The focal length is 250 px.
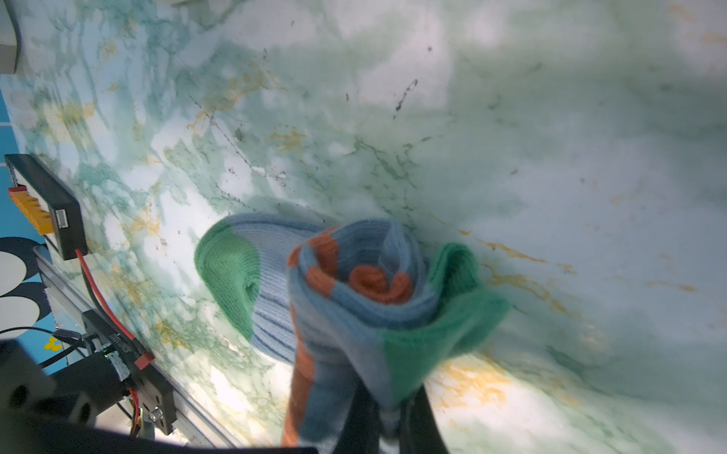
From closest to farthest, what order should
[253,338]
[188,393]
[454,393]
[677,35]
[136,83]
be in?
[677,35]
[454,393]
[253,338]
[136,83]
[188,393]

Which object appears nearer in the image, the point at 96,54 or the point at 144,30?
the point at 144,30

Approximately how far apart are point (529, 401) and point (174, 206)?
0.244 metres

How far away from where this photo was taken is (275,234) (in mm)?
134

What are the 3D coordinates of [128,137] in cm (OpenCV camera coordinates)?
(-20.0, -6.2, 19.8)

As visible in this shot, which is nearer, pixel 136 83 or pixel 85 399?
pixel 136 83

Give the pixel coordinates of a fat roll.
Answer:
(369,275)

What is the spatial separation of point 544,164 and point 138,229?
1.021ft

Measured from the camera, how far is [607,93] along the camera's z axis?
7.0 centimetres

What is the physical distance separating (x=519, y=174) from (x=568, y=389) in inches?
2.97

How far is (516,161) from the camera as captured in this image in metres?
0.083

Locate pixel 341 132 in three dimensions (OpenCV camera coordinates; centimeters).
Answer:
(-1.8, -3.6, 11.0)

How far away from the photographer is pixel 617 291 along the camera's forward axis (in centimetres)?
7.8

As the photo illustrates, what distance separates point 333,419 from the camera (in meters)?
0.091

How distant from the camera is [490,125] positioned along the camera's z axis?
8.4cm

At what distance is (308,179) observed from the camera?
0.124m

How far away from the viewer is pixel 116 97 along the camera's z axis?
192mm

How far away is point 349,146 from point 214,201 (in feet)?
0.366
